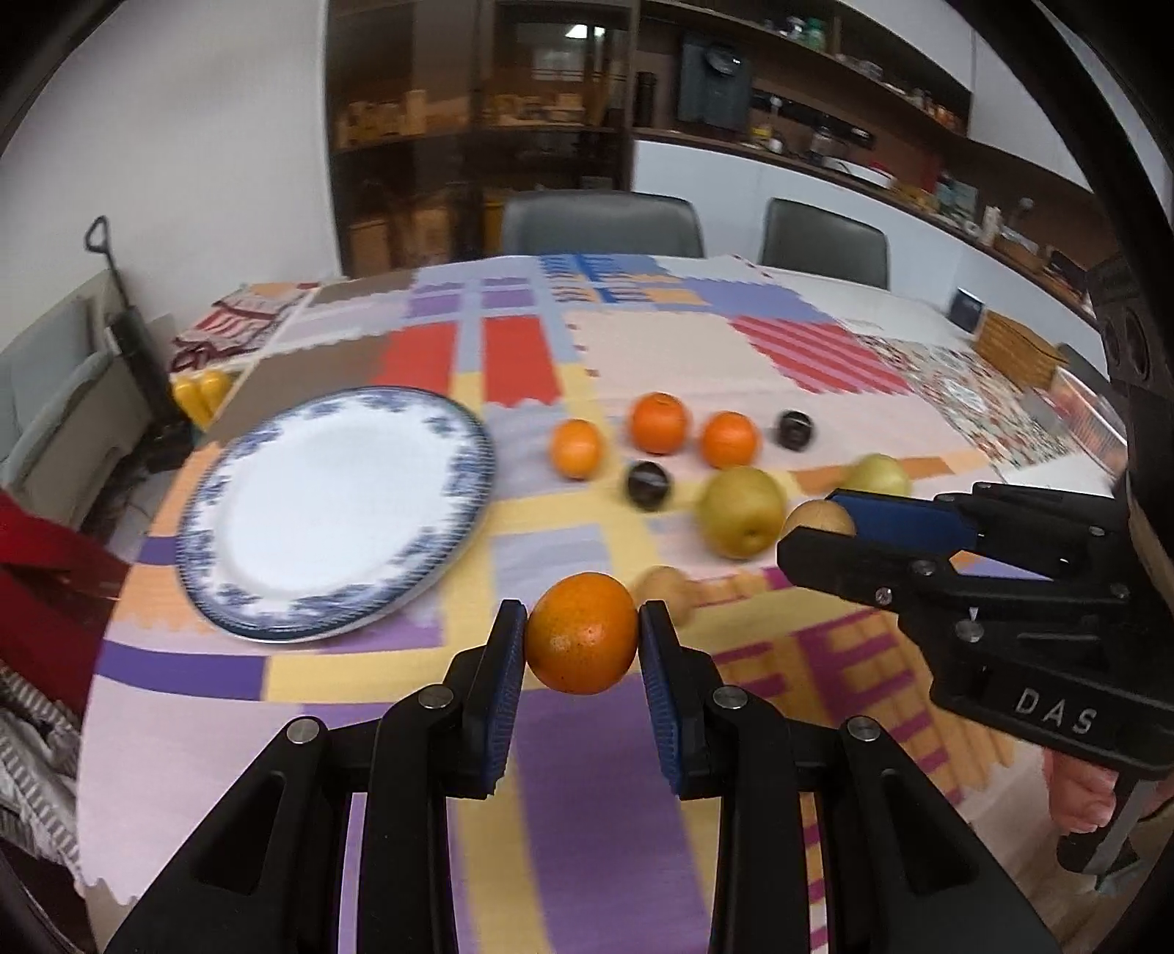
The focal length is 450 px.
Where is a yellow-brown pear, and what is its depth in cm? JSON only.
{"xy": [739, 501], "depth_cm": 20.6}
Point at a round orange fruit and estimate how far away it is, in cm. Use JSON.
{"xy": [582, 633], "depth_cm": 10.6}
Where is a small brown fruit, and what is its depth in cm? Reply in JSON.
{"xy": [666, 588], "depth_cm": 19.3}
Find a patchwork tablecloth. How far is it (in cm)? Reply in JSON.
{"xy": [610, 808], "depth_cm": 14.3}
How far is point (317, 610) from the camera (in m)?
0.18
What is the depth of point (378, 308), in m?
0.48
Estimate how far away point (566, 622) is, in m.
0.11
